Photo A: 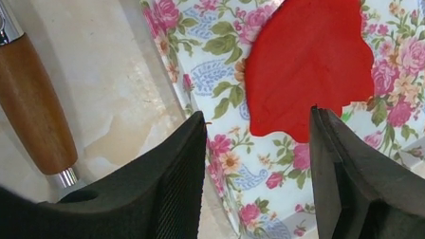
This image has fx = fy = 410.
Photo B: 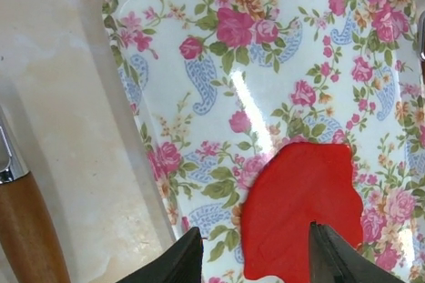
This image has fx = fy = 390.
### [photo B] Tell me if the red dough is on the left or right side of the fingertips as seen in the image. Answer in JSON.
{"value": "right"}

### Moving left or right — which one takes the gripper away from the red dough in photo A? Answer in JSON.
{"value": "left"}

